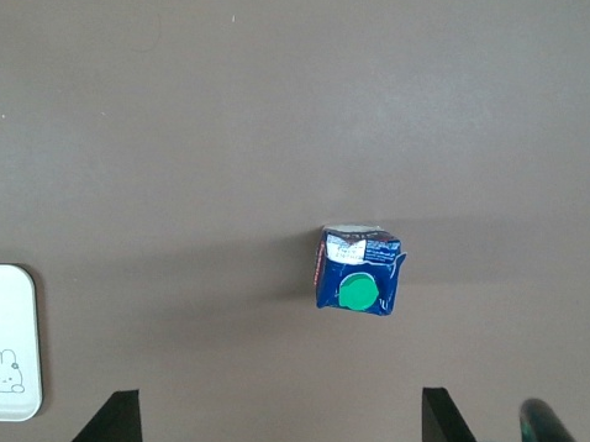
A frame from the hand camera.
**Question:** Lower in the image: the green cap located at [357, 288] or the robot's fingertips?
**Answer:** In the image, the robot's fingertips appear lower than the green cap located at [357, 288].

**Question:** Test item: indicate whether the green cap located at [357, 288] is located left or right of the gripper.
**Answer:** Right, that's it.

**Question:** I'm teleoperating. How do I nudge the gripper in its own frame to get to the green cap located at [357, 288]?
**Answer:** You'd move 2.0 inches to the right, 0.9 inches down and 9.5 inches forward.

